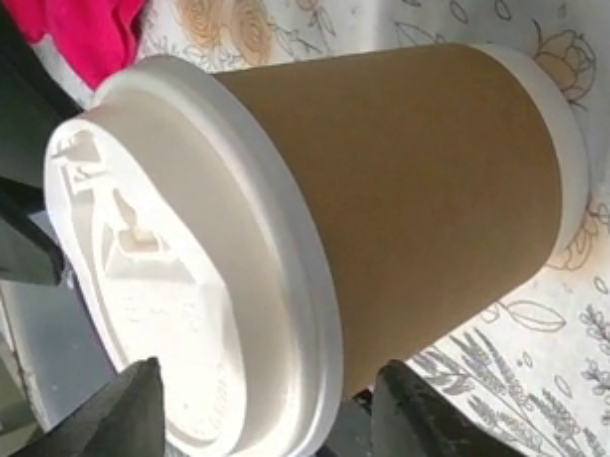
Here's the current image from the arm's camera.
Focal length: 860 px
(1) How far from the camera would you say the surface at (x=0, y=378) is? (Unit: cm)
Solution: 143.9
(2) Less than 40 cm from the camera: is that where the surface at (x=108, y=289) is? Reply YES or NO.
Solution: YES.
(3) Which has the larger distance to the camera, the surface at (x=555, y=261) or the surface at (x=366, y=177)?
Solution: surface at (x=555, y=261)
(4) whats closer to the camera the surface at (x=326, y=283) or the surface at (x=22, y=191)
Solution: surface at (x=326, y=283)
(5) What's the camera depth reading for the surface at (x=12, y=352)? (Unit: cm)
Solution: 109.7
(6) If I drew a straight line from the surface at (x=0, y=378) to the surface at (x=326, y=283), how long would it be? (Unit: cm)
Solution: 141.1
